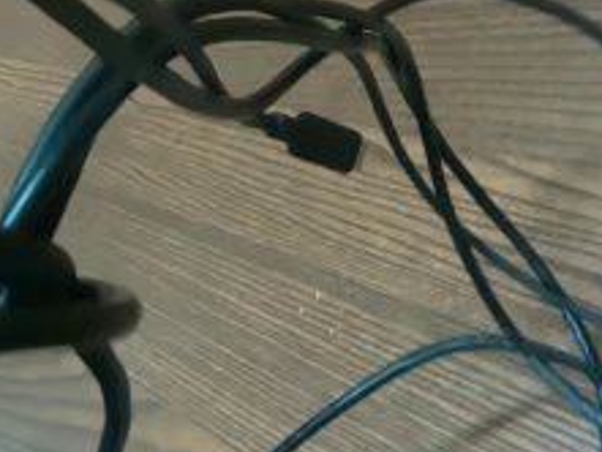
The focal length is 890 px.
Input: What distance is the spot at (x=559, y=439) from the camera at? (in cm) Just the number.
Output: 33.1
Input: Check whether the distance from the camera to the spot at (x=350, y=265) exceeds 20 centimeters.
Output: yes
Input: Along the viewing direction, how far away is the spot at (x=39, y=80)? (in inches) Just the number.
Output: 25.0
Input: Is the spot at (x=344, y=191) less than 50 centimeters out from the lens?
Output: yes
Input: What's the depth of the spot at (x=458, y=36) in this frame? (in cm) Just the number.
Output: 42.8
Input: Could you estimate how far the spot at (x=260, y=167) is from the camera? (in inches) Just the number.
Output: 18.4
